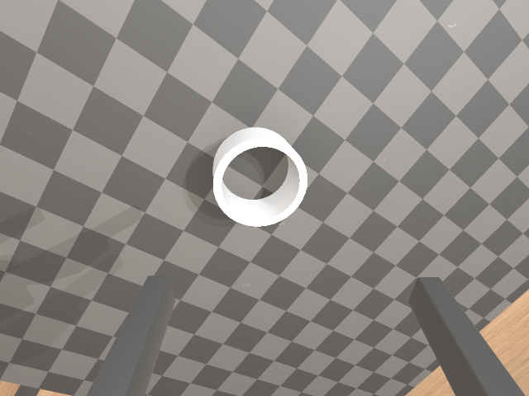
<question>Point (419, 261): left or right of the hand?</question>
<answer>right</answer>
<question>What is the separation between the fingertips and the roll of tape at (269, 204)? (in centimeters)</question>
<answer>22 cm</answer>
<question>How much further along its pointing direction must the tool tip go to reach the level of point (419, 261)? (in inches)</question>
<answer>10 in</answer>
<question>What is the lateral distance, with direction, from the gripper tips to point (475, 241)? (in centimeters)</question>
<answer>30 cm to the right</answer>
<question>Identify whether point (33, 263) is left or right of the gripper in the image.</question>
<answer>left</answer>
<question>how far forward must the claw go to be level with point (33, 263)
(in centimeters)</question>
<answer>17 cm</answer>
